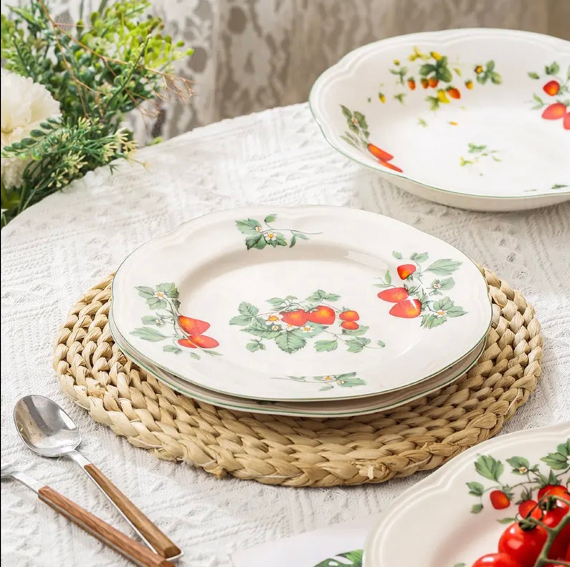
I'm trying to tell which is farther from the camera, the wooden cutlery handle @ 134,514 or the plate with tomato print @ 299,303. the plate with tomato print
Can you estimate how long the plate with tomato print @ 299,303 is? approx. 0.269 m
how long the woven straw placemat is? approx. 0.297 m
